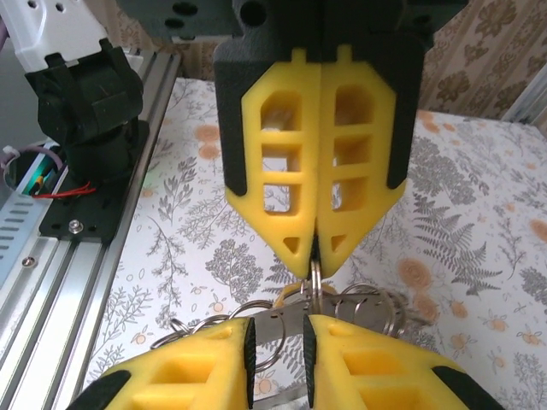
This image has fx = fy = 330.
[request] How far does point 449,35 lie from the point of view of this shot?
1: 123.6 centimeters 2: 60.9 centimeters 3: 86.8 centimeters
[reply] 2: 60.9 centimeters
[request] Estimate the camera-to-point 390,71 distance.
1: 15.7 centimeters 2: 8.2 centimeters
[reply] 2: 8.2 centimeters
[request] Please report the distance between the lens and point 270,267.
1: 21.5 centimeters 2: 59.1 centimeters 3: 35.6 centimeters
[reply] 3: 35.6 centimeters
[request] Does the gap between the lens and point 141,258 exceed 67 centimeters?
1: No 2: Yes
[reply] 1: No
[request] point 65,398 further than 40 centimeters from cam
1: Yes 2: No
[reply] 2: No
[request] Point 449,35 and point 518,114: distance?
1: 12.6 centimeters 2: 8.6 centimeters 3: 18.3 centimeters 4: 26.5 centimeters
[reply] 4: 26.5 centimeters
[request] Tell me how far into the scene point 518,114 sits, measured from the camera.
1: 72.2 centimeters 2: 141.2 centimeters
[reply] 1: 72.2 centimeters
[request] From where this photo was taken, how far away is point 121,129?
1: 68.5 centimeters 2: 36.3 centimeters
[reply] 2: 36.3 centimeters
